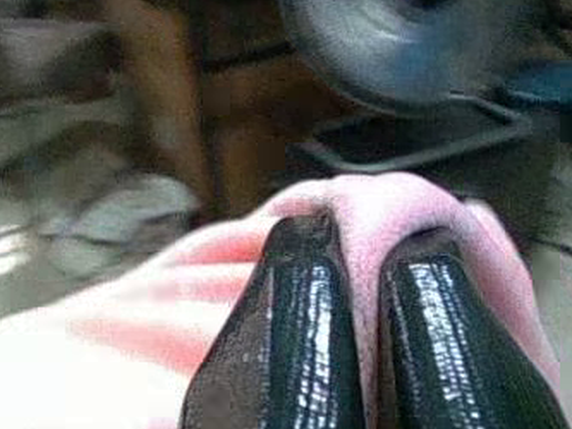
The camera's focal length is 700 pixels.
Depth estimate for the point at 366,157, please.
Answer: 1.141 m
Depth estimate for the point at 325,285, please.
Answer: 0.073 m
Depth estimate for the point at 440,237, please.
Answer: 0.086 m
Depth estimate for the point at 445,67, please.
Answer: 1.113 m
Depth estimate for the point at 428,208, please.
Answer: 0.094 m
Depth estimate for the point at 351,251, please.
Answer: 0.081 m
